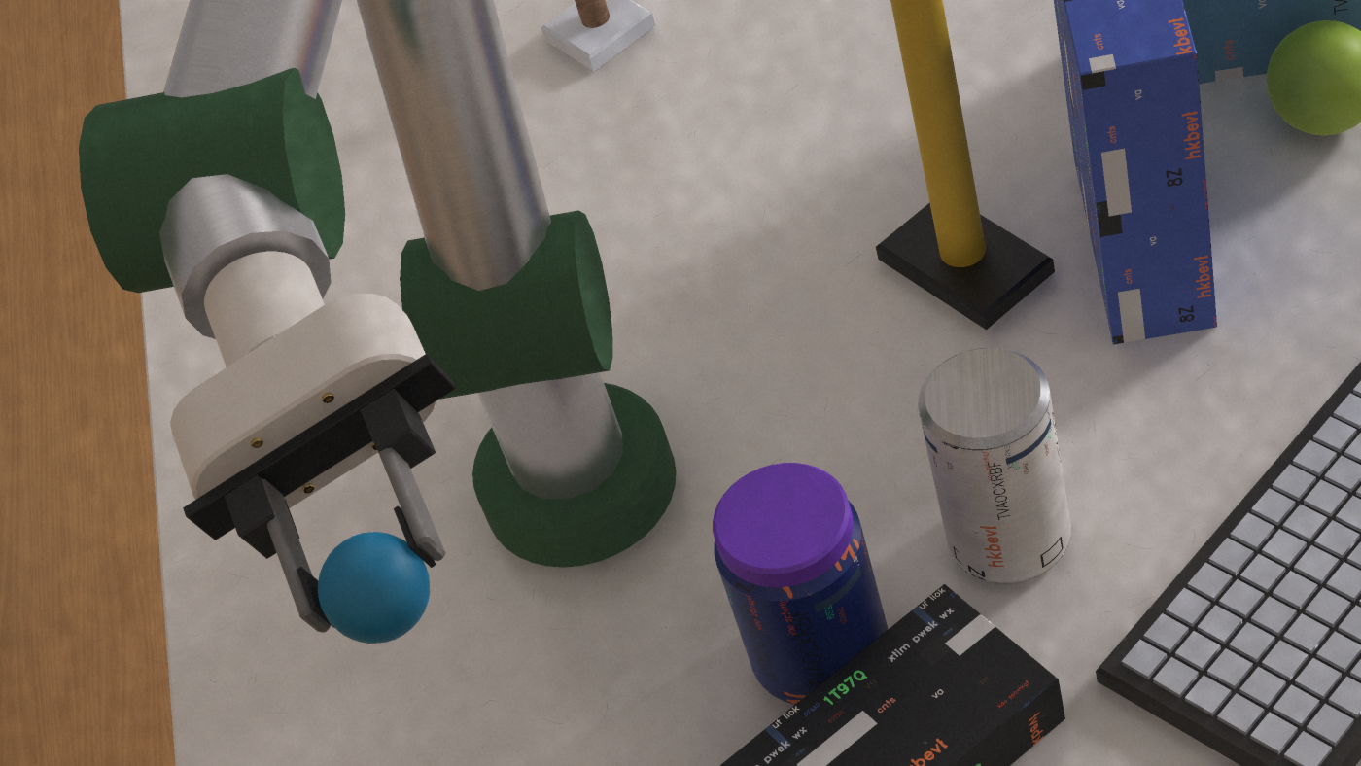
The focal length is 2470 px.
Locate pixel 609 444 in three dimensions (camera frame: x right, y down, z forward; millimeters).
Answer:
(-39, 34, 1352)

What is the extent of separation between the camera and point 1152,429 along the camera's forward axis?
1348mm

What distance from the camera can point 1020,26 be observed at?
1.578 metres

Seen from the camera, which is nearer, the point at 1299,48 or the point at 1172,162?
the point at 1172,162

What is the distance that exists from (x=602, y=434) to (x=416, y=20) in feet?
0.890

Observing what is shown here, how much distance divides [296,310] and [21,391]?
1.940 metres

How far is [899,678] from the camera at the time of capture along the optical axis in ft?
4.042

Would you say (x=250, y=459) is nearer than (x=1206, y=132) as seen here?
Yes

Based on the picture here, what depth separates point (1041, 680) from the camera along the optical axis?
121.4 cm

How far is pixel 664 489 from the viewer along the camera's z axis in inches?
53.99

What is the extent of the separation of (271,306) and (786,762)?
370 millimetres

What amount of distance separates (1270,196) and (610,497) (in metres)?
0.428

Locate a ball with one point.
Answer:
[373,587]

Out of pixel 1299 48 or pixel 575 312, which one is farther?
pixel 1299 48

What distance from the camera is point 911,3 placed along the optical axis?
1284 millimetres

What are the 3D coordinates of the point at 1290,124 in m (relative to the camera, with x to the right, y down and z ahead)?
(0.359, -0.152, 1.450)

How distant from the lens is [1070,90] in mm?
1372

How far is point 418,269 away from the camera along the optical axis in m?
1.258
